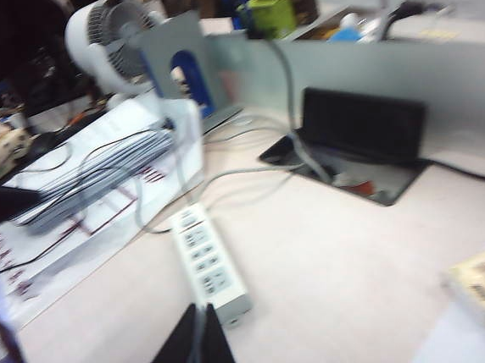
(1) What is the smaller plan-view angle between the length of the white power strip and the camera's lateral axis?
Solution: 68 degrees
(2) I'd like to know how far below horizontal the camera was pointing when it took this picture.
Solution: 35 degrees
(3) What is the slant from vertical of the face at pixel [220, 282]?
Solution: 89 degrees
